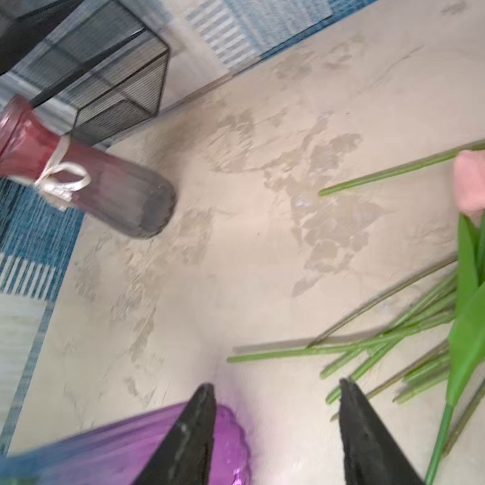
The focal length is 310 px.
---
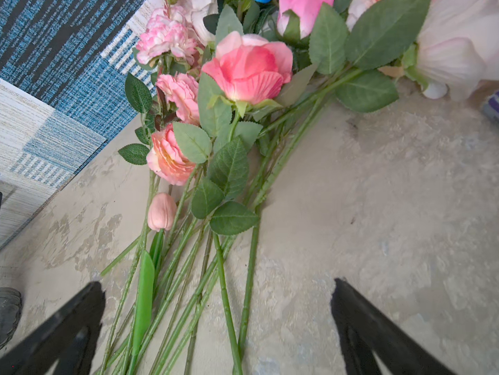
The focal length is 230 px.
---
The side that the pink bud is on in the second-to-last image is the right.
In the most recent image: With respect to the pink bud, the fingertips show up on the right side of the frame.
